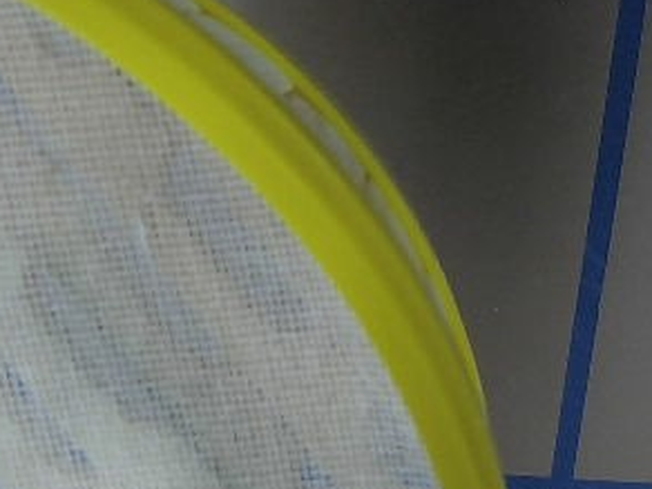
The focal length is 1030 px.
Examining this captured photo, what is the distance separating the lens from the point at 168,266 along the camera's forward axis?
15.8 cm

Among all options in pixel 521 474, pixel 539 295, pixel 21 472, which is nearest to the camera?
pixel 21 472

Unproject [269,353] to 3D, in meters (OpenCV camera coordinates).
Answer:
(-0.008, 0.017, 0.157)

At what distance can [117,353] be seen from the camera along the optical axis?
163 millimetres

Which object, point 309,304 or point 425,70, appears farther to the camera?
point 425,70

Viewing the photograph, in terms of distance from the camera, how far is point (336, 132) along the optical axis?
0.442ft

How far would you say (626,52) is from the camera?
0.385m

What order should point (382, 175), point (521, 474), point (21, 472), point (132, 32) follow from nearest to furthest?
point (132, 32) < point (382, 175) < point (21, 472) < point (521, 474)

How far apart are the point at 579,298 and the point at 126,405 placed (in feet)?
0.959

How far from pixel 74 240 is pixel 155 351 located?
0.021 meters

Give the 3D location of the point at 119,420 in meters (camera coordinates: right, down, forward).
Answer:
(-0.032, 0.027, 0.165)

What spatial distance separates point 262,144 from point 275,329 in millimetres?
49

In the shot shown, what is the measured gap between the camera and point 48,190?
6.19 inches

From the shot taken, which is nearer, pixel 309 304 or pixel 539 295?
pixel 309 304

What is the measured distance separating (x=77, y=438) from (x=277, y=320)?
0.039m

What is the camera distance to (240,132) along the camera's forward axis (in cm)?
11.3

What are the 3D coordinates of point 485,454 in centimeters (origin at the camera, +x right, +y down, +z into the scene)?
(2.0, 2.6, 12.6)

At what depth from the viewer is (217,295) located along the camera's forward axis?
157mm

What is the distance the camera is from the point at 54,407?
16.6 cm

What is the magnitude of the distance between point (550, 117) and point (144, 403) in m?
0.270

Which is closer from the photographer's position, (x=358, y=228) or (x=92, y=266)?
(x=358, y=228)

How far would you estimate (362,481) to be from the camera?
0.158 metres

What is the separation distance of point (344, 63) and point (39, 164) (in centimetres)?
25.2
